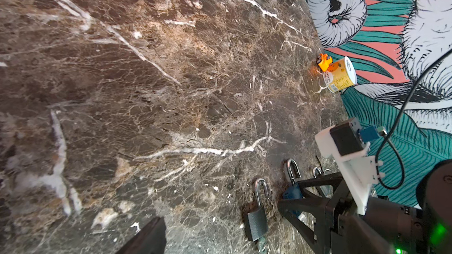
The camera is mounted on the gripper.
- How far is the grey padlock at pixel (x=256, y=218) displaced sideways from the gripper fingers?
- Right: 0.6 cm.
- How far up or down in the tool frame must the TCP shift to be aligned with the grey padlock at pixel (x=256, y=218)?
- Down: 11.8 cm.
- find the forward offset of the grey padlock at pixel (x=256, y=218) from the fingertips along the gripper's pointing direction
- 9.4 cm.
